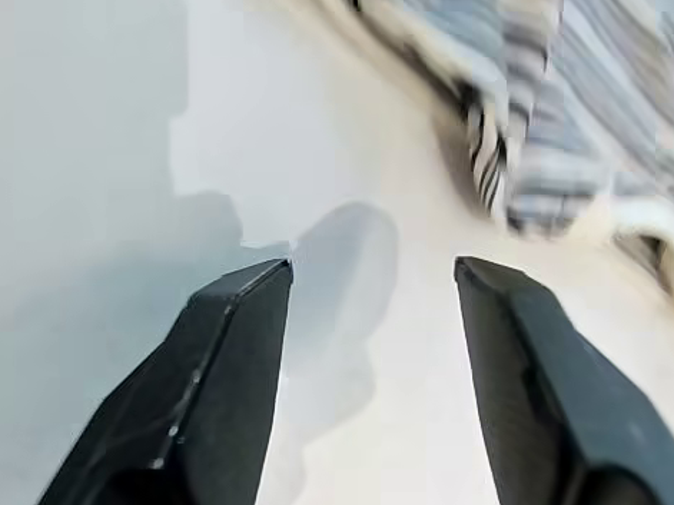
How much farther from the viewer is the shirt at pixel (567, 60) than the point at (36, 268) in mm?
Answer: 90 mm
Distance from the shirt at pixel (567, 60) to the point at (108, 45) in mm?
Answer: 177 mm
Is the point at (292, 145) less than 60 mm from the camera? Yes or no?
Answer: No
Depth reading at the point at (309, 93) in mm?
Answer: 124 mm
Which one is less deep in the scene, the point at (108, 45) or the point at (577, 355)?
Answer: The point at (577, 355)
From the camera's point of view, which is nearer: the point at (626, 263) or the point at (389, 199)?
Answer: The point at (389, 199)
Could you work out the distance between the point at (389, 199) and the point at (292, 145) in mm?
Answer: 35 mm
